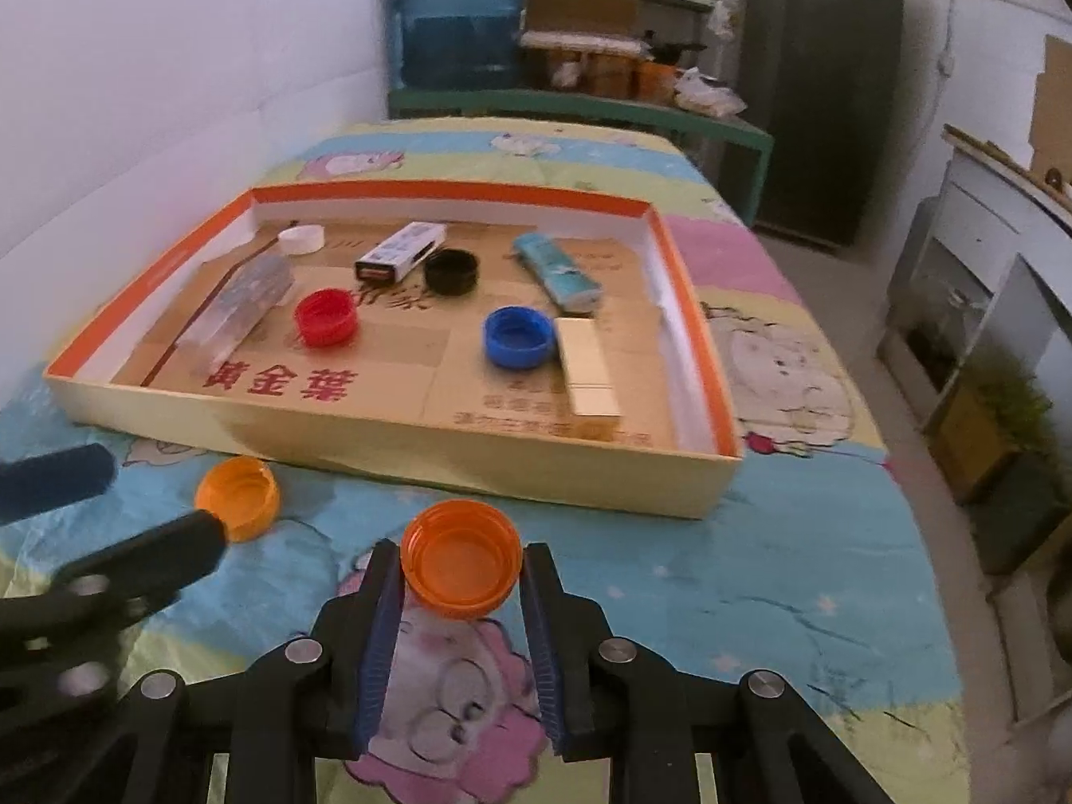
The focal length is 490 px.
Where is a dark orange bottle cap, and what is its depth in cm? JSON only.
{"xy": [461, 558], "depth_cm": 12.2}
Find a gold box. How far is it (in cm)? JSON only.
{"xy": [587, 370], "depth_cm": 18.6}
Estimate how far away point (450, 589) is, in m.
0.118
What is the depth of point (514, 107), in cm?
83.0
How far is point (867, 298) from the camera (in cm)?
136.3
